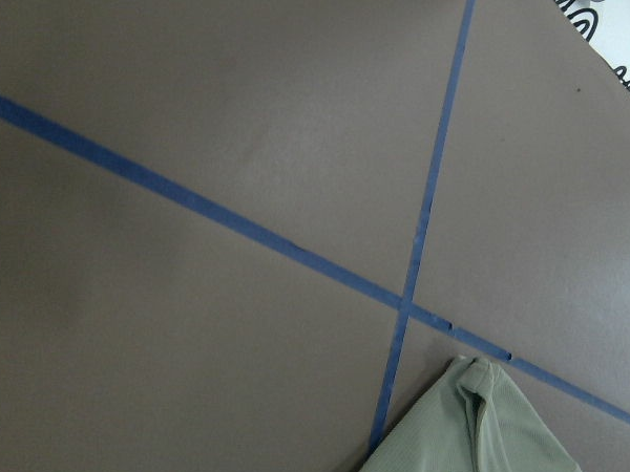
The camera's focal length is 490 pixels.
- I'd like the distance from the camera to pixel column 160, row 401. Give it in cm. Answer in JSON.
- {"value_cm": 23.4}
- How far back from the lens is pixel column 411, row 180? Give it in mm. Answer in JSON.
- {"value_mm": 355}
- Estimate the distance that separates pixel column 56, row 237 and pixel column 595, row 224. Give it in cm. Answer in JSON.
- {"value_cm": 50.8}
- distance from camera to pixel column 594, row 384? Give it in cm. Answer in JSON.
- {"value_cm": 46.8}
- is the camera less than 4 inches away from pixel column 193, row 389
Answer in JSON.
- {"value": false}
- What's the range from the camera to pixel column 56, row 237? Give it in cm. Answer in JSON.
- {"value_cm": 21.6}
